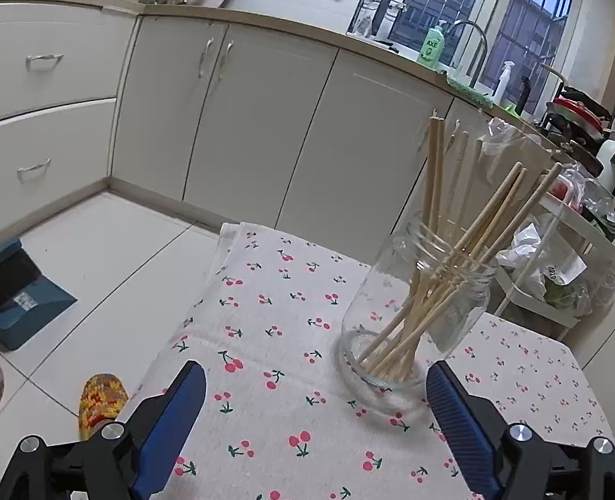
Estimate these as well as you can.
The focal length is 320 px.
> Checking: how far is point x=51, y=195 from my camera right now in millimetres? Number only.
898
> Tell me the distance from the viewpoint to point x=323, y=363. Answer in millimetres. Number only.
234
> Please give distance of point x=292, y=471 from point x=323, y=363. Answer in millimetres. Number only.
94
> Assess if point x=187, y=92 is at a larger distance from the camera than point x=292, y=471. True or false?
true
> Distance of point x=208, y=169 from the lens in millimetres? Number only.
1131
